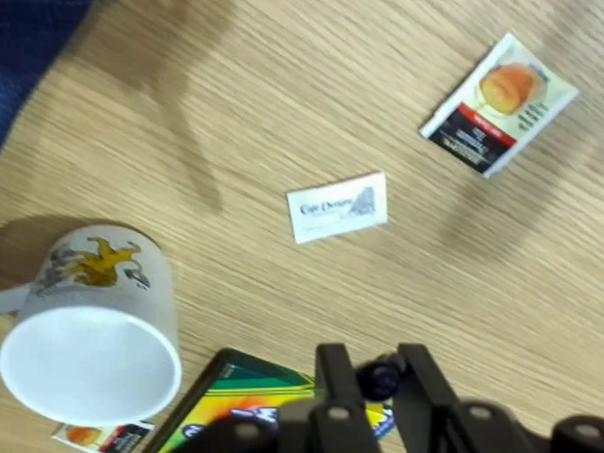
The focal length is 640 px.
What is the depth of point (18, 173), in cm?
36.9
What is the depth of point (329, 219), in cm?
39.6
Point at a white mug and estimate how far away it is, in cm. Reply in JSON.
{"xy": [86, 360], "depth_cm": 38.5}
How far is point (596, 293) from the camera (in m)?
0.453
